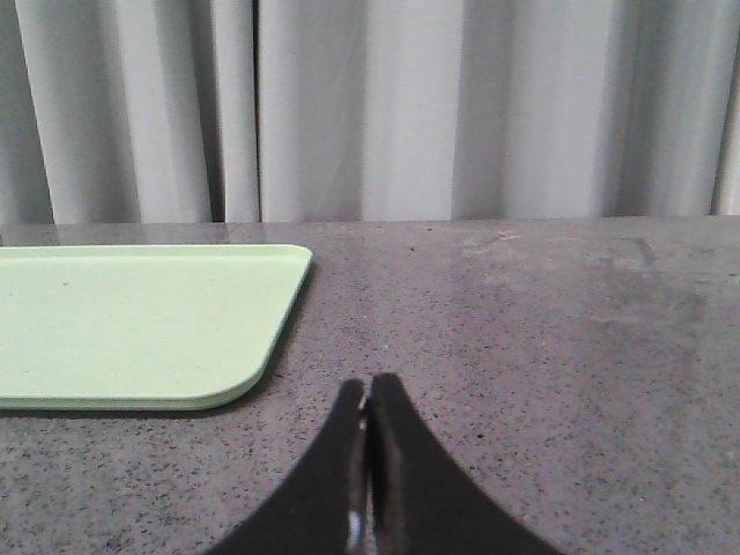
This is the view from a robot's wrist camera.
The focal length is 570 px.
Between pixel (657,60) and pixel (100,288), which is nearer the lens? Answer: pixel (100,288)
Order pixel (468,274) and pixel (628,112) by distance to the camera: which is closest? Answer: pixel (468,274)
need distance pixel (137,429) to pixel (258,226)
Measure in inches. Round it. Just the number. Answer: 16
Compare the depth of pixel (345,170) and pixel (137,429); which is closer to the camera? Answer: pixel (137,429)
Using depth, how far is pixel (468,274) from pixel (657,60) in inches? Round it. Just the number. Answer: 14
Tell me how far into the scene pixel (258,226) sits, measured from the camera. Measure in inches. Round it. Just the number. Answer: 26
